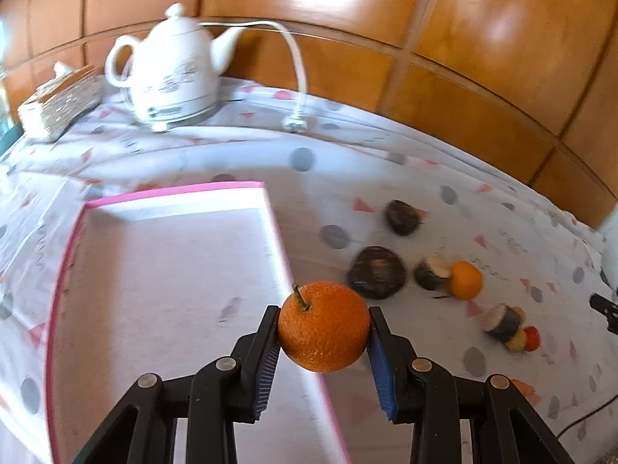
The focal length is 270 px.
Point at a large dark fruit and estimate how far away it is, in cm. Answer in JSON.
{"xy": [376, 274], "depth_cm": 21.2}
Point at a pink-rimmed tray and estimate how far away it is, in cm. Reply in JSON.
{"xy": [168, 274], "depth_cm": 18.9}
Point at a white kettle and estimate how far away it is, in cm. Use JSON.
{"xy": [178, 64], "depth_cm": 26.4}
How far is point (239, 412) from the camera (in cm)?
6.2
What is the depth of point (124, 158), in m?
0.259
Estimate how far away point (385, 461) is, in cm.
13.4
